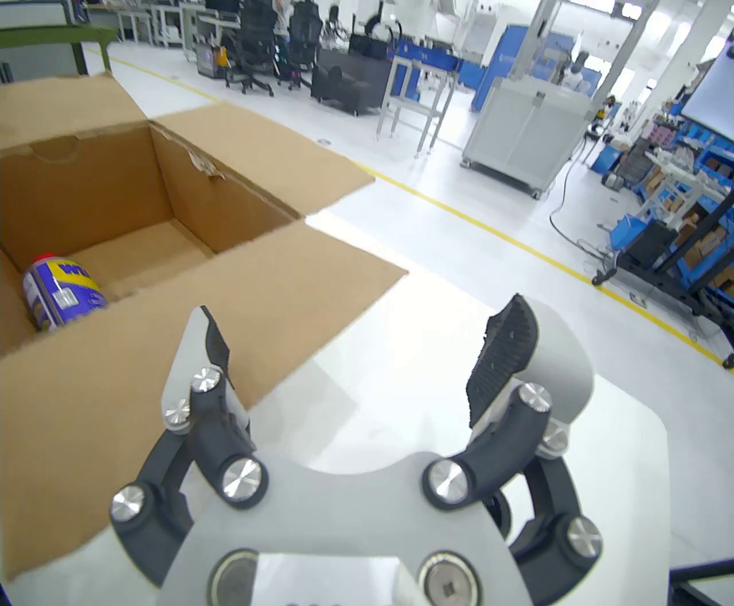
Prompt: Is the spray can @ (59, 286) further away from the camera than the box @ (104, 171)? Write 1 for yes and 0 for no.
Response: 0

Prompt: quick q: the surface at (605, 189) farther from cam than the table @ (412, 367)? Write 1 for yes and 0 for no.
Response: 1

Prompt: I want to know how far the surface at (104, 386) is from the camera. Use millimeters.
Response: The distance from the camera to the surface at (104, 386) is 141 mm.

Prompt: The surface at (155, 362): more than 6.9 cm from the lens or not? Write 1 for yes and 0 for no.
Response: 1

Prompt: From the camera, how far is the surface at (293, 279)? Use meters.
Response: From the lens, the surface at (293, 279) is about 0.207 m away.

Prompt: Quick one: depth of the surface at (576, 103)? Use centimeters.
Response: In camera coordinates, the surface at (576, 103) has a depth of 221.0 cm.

